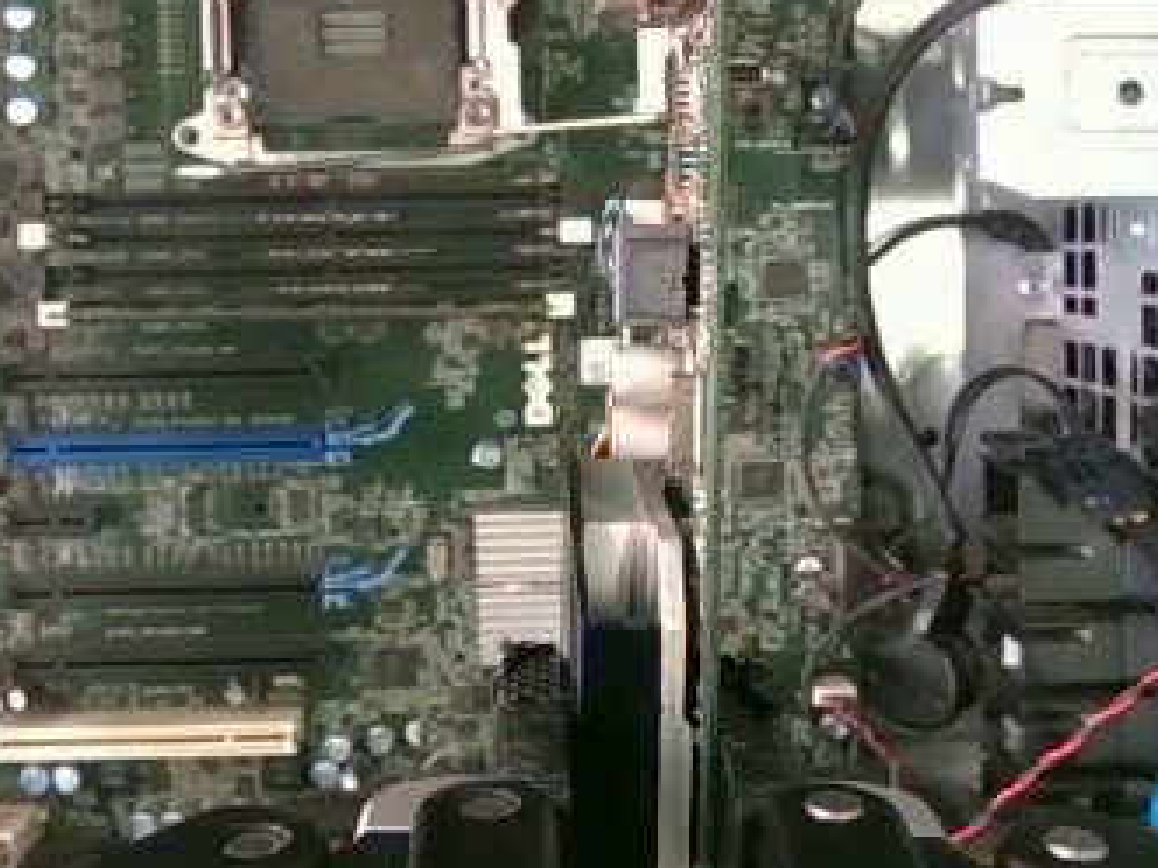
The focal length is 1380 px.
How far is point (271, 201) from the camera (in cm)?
39.0
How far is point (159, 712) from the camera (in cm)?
39.1
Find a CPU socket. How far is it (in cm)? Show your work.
Position in the image: (355, 12)
Endpoints: (204, 36), (508, 25)
Span in the image = √((508 − 204)² + (36 − 25)²) = 304 px
Real span ≈ 8.6 cm
Depth = focal length × real span ÷ span in the image = 1380 × 8.6 ÷ 304 = 39.0 cm
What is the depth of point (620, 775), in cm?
12.8
